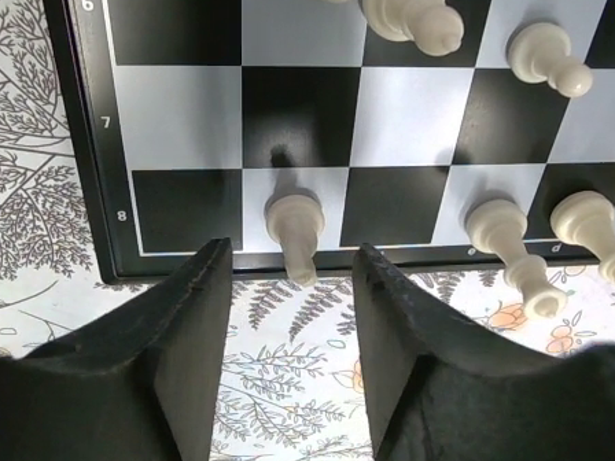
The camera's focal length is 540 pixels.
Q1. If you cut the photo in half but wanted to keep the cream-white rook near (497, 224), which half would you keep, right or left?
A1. right

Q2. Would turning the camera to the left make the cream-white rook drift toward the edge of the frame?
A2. yes

